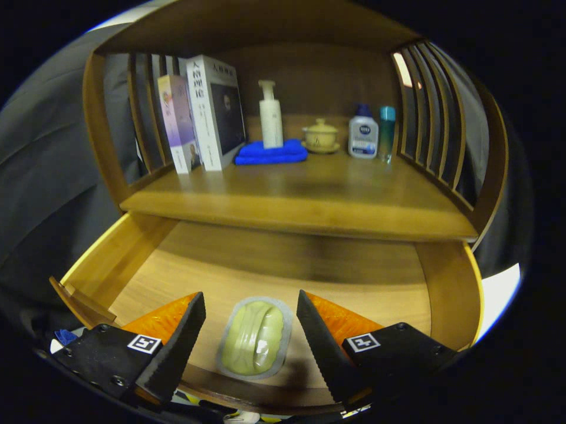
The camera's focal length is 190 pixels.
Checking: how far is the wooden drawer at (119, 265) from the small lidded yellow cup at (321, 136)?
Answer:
Around 0.461 metres, point to point.
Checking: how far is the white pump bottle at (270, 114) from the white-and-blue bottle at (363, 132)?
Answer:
Around 0.192 metres, point to point.
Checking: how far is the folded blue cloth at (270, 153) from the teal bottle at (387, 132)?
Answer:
Around 0.256 metres, point to point.
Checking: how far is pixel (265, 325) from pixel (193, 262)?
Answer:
Around 0.167 metres, point to point.
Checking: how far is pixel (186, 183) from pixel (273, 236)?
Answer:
Around 0.182 metres, point to point.
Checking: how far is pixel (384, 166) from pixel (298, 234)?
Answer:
Around 0.227 metres, point to point.
